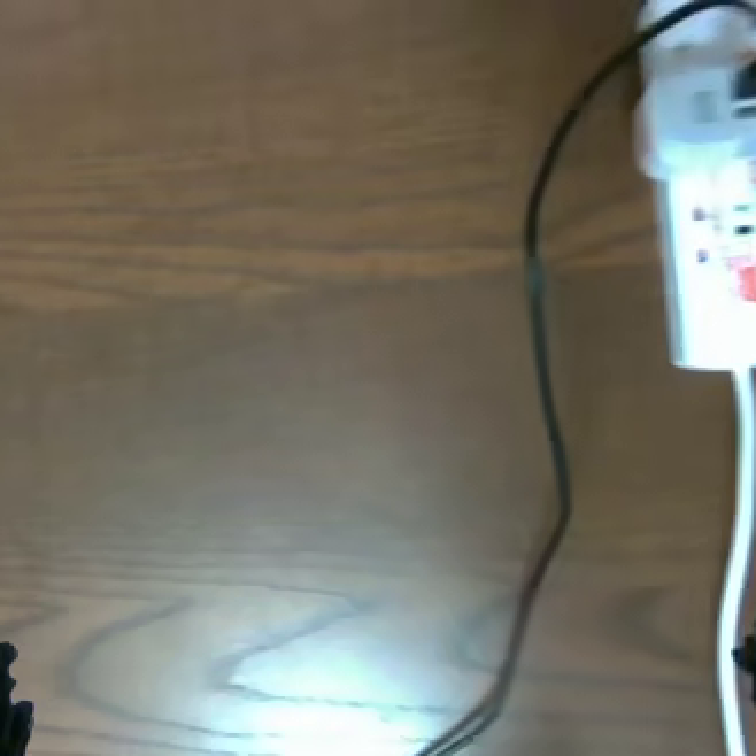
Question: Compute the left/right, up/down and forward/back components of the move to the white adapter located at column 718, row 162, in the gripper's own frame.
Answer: 0.178 metres right, then 0.030 metres up, then 0.316 metres forward

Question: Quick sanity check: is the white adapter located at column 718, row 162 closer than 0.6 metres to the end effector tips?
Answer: yep

